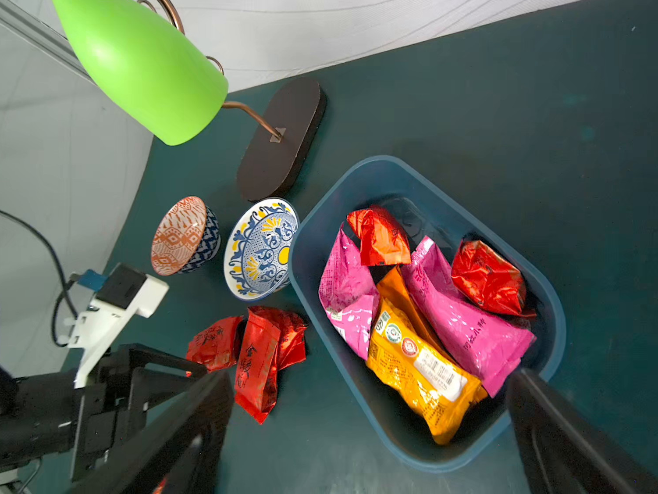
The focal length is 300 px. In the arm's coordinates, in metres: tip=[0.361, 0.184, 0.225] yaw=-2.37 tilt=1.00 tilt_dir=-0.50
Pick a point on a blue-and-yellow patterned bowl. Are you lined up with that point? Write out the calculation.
Blue-and-yellow patterned bowl: at (257, 249)
Spot straight below the gripper: (442, 393)
Error right in the image: about -0.239 m
Error up in the image: about 0.163 m
Image right, in the arm's axes = (cos(yaw), sin(yaw)) = (cos(-2.37), sin(-2.37)) = (-0.717, -0.697)
Image up, in the arm's axes = (-sin(yaw), cos(yaw)) = (0.697, -0.717)
Move = error right * image right + error up * image up = -0.239 * (-0.717, -0.697) + 0.163 * (0.697, -0.717) = (0.285, 0.050) m
Target = tip + move = (0.361, 0.184) + (0.285, 0.050) = (0.646, 0.234) m
Length of the move = sqrt(0.285^2 + 0.050^2) = 0.289 m
Lined up (within 0.02 m)? 0.289 >= 0.02, so no
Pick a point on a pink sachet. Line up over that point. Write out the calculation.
Pink sachet: at (348, 291)
Spot straight below the gripper: (442, 393)
Error right in the image: about -0.082 m
Error up in the image: about 0.083 m
Image right, in the arm's axes = (cos(yaw), sin(yaw)) = (cos(-2.37), sin(-2.37)) = (-0.717, -0.697)
Image up, in the arm's axes = (-sin(yaw), cos(yaw)) = (0.697, -0.717)
Move = error right * image right + error up * image up = -0.082 * (-0.717, -0.697) + 0.083 * (0.697, -0.717) = (0.117, -0.002) m
Target = tip + move = (0.361, 0.184) + (0.117, -0.002) = (0.478, 0.182) m
Length of the move = sqrt(0.117^2 + (-0.002)^2) = 0.117 m
Lined up before the move (within 0.02 m)? 0.117 >= 0.02, so no
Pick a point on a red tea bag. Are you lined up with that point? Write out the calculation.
Red tea bag: at (257, 359)
Spot straight below the gripper: (442, 393)
Error right in the image: about -0.212 m
Error up in the image: about 0.030 m
Image right, in the arm's axes = (cos(yaw), sin(yaw)) = (cos(-2.37), sin(-2.37)) = (-0.717, -0.697)
Image up, in the arm's axes = (-sin(yaw), cos(yaw)) = (0.697, -0.717)
Move = error right * image right + error up * image up = -0.212 * (-0.717, -0.697) + 0.030 * (0.697, -0.717) = (0.173, 0.126) m
Target = tip + move = (0.361, 0.184) + (0.173, 0.126) = (0.534, 0.310) m
Length of the move = sqrt(0.173^2 + 0.126^2) = 0.214 m
Lined up (within 0.02 m)? 0.214 >= 0.02, so no
